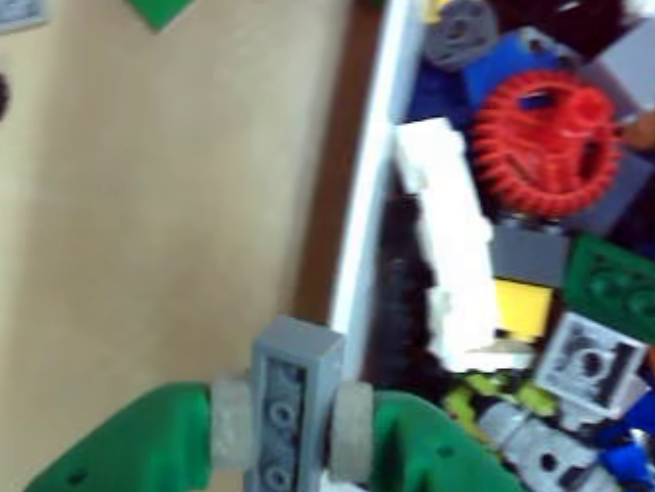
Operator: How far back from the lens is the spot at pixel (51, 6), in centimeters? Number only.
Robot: 23
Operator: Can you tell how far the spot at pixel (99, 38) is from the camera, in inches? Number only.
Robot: 9
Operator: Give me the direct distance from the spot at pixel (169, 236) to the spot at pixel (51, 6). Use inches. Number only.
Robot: 4
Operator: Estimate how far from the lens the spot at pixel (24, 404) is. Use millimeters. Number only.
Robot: 223
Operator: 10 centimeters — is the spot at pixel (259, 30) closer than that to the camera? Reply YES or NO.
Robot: NO
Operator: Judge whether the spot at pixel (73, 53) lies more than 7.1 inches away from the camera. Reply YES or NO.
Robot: YES
